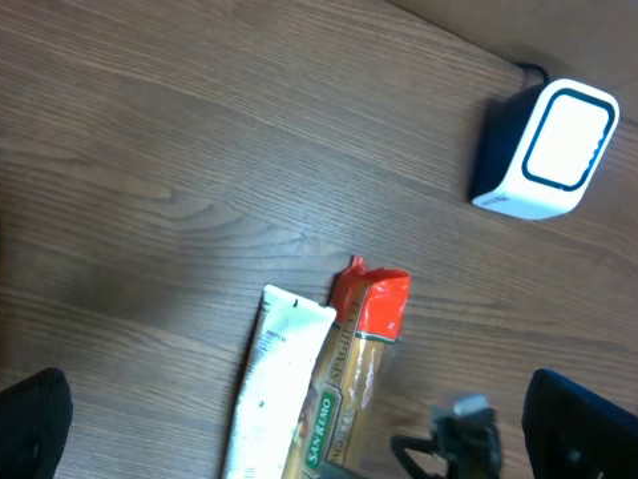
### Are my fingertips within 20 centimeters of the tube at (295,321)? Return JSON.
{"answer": false}

